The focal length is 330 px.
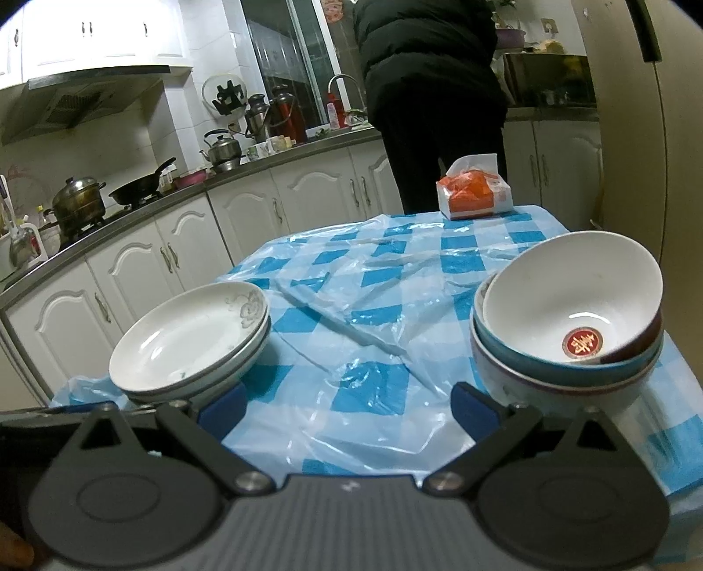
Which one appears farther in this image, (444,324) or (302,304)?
(302,304)

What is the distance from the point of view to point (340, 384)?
241 mm

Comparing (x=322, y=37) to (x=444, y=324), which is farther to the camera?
(x=322, y=37)

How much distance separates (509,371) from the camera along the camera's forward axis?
0.454 feet

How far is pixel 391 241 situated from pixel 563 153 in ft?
3.46

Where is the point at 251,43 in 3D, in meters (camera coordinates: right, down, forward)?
(-0.620, -1.655, 1.477)

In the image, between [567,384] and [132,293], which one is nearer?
[567,384]

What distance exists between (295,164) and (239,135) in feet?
2.09

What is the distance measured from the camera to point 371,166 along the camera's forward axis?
3.957 feet

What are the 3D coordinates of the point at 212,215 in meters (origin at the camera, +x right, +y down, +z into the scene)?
(-0.684, -0.457, 1.474)

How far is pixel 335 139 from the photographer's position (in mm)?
1173

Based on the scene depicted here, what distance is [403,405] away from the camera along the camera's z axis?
21.0cm

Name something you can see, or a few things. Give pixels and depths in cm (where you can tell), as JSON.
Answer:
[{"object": "plates", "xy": [189, 338], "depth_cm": 30.9}, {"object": "tall fridge", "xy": [677, 131]}, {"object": "orange tissue pack", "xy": [476, 193], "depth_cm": 49.4}]

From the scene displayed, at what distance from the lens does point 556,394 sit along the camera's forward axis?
12.2 cm

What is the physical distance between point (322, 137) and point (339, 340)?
1.56 meters

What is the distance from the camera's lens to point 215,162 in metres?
1.55

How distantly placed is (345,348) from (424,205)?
0.80 metres

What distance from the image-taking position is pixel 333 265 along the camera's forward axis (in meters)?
0.45
